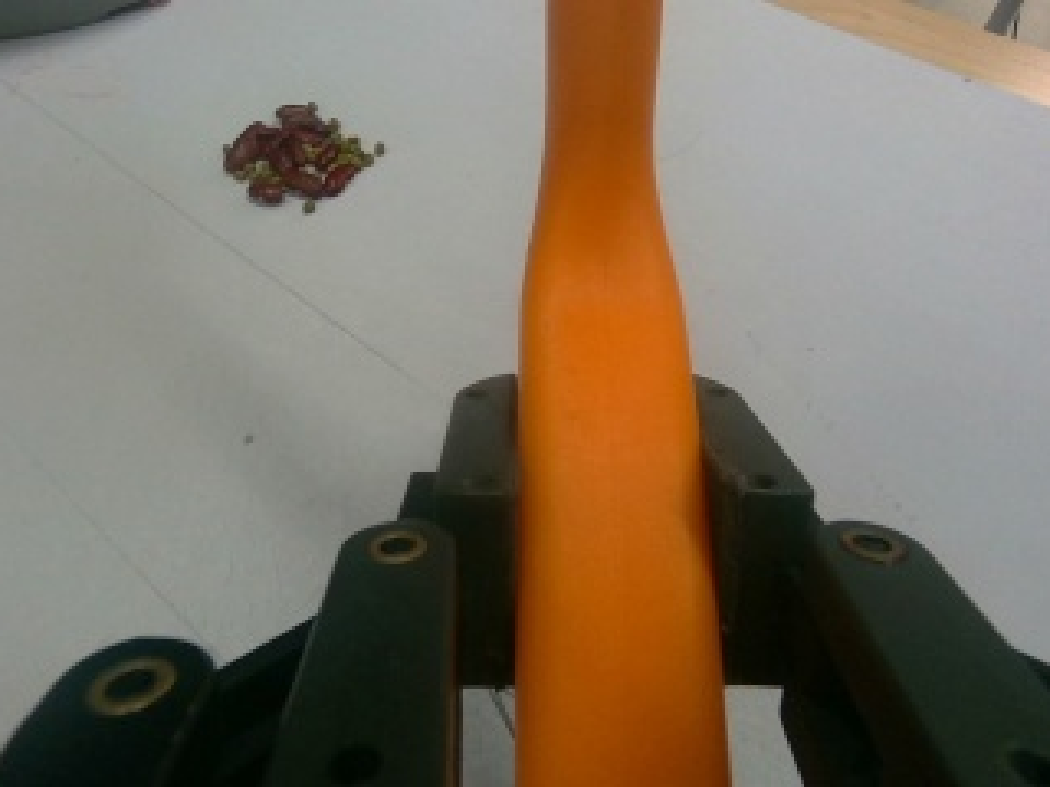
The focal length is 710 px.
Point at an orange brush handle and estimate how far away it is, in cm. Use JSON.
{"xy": [605, 329], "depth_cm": 9.6}
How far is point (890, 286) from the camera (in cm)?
25.5
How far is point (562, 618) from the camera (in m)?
0.077
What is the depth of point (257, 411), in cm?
21.7
